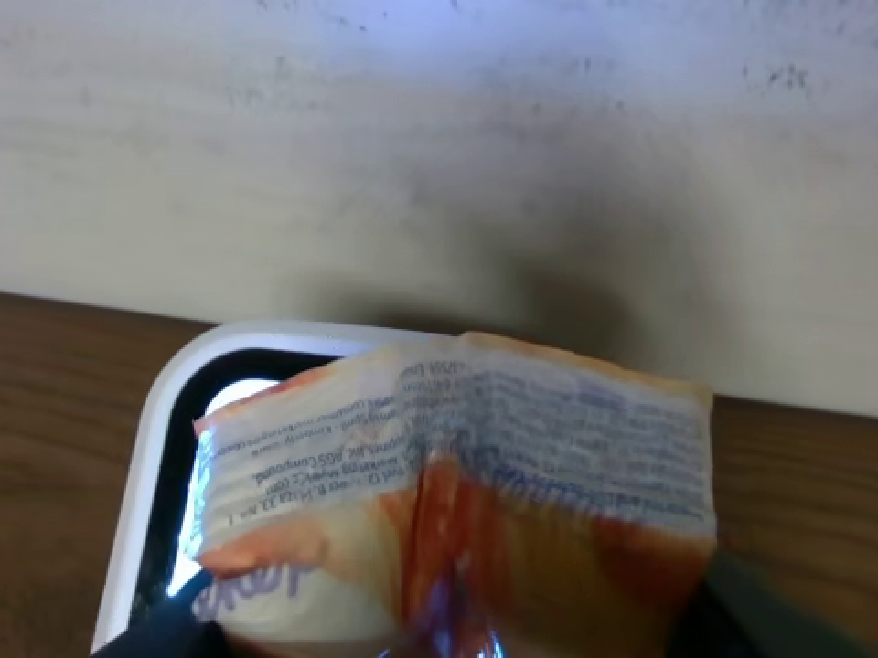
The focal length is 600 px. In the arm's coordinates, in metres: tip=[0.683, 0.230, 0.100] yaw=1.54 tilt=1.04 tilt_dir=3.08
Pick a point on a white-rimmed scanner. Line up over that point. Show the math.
White-rimmed scanner: pixel (165, 430)
Where the gripper would land: (450, 544)
Gap right in the picture ≈ -0.052 m
Gap up in the picture ≈ 0.019 m
Picture right, in the arm's axes = (cos(yaw), sin(yaw)) = (cos(1.54), sin(1.54)) = (0.031, 1.000)
Picture up, in the arm's axes = (-sin(yaw), cos(yaw)) = (-1.000, 0.031)
Move = gap right × picture right + gap up × picture up = -0.052 × (0.031, 1.000) + 0.019 × (-1.000, 0.031) = (-0.021, -0.051) m
Target = tip + move = (0.683, 0.230) + (-0.021, -0.051) = (0.662, 0.179) m
Length of the move = √((-0.021)² + (-0.051)²) = 0.055 m
Lined up before moving (within 0.02 m)? 0.055 ≥ 0.02, so no
